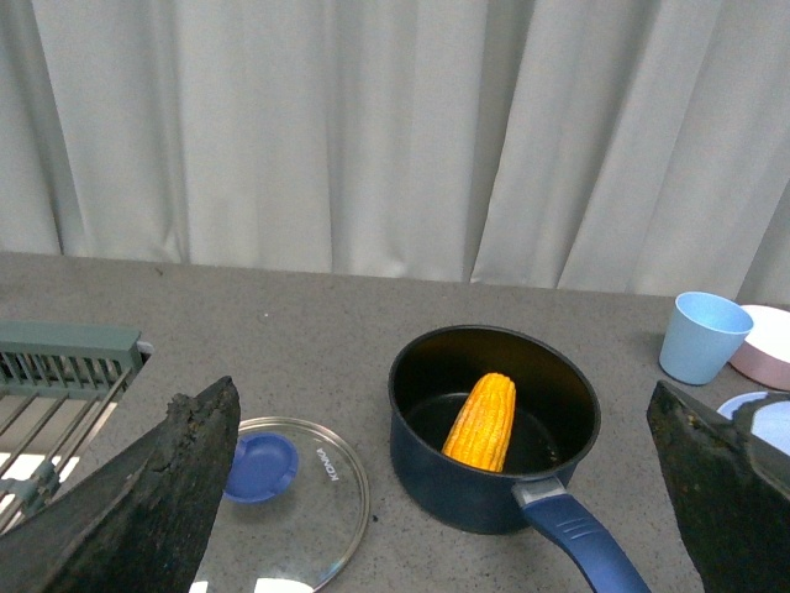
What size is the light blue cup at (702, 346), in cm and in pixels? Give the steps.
Physical size: about 10.4 cm
Opposite edges: (690, 383), (719, 296)
Size in the image = sqrt((719 - 690)^2 + (383 - 296)^2) = 92 px
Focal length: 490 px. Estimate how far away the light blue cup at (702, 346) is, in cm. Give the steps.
Distance from the camera = focal length * physical size / size in the image = 490 * 10.4 / 92 = 55.4 cm
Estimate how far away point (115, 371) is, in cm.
57.1
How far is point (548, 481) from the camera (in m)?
0.33
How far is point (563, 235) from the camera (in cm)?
67.9
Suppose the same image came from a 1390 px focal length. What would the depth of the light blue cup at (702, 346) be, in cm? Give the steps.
Distance from the camera = focal length * physical size / size in the image = 1390 * 10.4 / 92 = 157.1 cm
